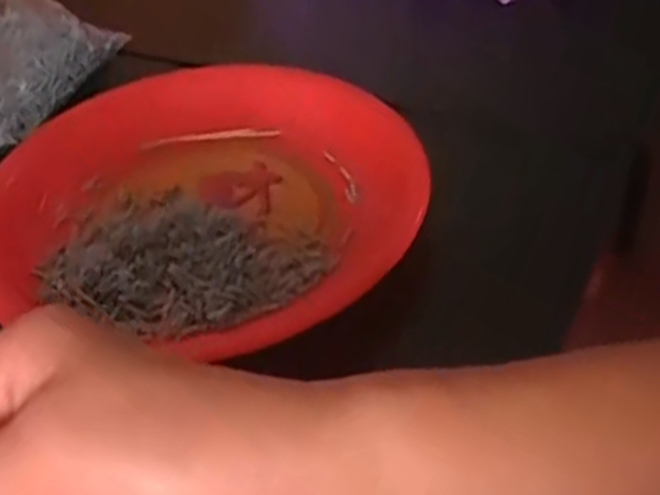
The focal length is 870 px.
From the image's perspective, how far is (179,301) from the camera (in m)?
0.407

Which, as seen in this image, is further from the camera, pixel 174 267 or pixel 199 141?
pixel 199 141

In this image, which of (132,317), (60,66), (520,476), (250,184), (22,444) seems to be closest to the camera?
(22,444)

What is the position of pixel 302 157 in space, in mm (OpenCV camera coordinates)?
(-16, -51, 489)

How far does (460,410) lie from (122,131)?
0.993 feet

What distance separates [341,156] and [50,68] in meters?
0.200

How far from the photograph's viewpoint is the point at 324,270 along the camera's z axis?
1.373 feet

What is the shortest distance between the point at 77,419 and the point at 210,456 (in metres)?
0.037

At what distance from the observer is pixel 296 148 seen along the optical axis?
19.39 inches

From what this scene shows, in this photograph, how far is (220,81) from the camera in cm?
51.9

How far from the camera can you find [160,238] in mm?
434

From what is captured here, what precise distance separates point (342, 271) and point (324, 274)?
11 mm

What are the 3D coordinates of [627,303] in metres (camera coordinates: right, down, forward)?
(0.468, 0.089, 1.366)

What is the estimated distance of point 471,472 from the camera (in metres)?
0.267

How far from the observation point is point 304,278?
1.361 ft

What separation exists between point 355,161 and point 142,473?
27.4cm

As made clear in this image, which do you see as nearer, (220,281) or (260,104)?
(220,281)

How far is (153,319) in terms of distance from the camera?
1.326 ft

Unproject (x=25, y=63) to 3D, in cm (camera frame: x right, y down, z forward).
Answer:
(-18.9, -11.5, 53.7)

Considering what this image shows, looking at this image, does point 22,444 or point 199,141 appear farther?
point 199,141

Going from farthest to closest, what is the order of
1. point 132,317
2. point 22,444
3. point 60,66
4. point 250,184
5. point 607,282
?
point 607,282 > point 60,66 > point 250,184 > point 132,317 > point 22,444

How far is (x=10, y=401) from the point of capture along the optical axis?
0.244 m

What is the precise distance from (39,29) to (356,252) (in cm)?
28.3
